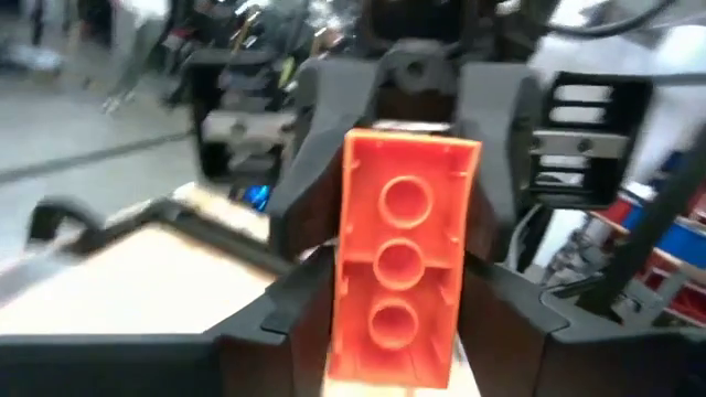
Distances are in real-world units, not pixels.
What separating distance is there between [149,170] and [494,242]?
297.7 cm

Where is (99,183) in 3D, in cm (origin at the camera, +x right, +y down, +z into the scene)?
(-159.2, -11.5, 219.5)

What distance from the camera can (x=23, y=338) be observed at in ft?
0.117

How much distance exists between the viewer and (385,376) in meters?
0.093

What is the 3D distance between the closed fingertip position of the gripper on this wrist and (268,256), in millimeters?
555

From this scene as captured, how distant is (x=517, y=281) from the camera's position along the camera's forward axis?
0.079m

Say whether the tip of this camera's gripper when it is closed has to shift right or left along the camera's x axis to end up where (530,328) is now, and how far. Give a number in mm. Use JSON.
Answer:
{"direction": "right", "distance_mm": 20}

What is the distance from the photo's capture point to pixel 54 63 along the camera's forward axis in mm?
3321

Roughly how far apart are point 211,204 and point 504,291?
0.729 m

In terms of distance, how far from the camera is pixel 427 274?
0.091 meters

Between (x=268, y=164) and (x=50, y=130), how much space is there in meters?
3.219

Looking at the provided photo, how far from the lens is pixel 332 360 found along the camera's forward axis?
92 millimetres

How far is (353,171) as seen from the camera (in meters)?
0.089

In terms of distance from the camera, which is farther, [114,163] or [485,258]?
[114,163]

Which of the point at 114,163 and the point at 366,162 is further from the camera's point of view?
the point at 114,163

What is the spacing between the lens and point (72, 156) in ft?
7.682

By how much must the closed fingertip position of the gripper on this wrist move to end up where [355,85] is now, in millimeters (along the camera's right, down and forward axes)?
(-10, -62, 21)

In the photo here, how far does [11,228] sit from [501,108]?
2.176 m

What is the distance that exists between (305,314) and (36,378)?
3.9cm

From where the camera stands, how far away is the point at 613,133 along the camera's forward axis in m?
0.151

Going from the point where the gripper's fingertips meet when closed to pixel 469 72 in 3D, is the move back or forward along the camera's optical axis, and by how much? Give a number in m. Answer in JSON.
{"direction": "forward", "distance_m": 0.029}

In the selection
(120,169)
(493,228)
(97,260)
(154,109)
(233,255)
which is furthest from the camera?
(154,109)

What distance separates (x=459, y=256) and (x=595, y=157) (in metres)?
0.107

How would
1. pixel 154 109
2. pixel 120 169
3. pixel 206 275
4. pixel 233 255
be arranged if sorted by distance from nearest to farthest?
pixel 206 275, pixel 233 255, pixel 120 169, pixel 154 109

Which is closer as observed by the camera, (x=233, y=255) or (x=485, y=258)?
(x=485, y=258)

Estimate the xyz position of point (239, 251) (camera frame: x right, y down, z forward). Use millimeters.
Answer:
(-201, 86, 615)

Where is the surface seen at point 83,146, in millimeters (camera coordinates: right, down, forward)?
(-1948, -400, 2521)
